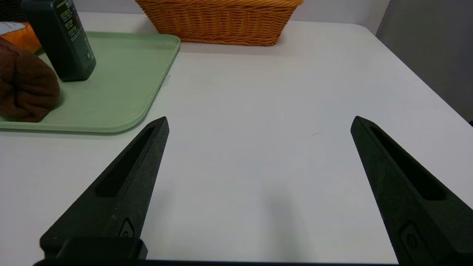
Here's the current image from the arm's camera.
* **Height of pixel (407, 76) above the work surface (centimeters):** 0.0
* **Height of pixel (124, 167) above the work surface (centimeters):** 11.5
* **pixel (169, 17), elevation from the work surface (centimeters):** 4.6
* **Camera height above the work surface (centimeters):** 18.3
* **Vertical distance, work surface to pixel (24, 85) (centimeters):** 4.3
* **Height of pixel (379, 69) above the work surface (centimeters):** 0.0
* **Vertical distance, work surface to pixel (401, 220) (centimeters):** 11.1
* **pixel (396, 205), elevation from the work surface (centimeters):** 11.2
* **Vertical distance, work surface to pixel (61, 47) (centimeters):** 5.2
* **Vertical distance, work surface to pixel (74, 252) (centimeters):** 12.5
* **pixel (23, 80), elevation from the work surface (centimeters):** 4.9
